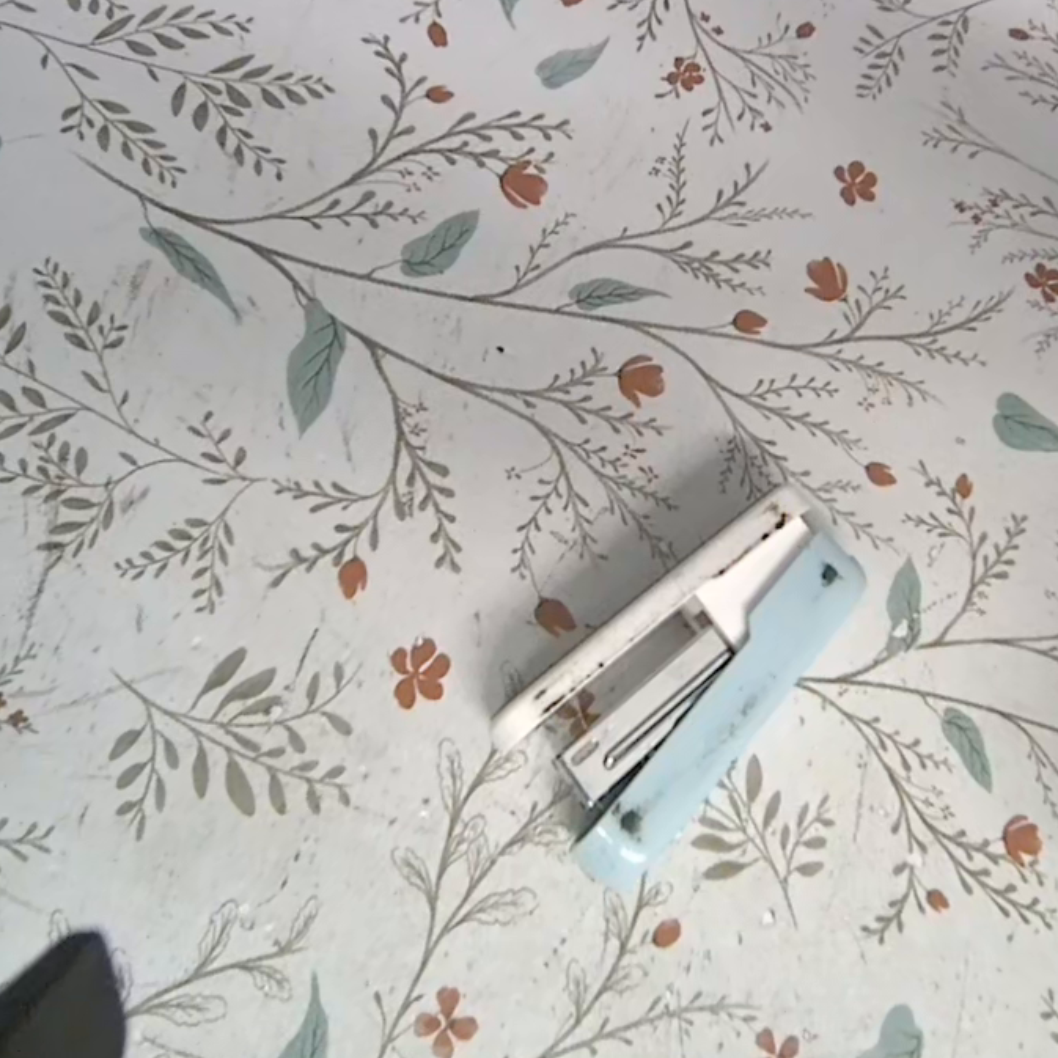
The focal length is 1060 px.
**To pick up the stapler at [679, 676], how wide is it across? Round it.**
~0.04 m

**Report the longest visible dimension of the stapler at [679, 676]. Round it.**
~0.09 m

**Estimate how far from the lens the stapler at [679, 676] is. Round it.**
~0.27 m

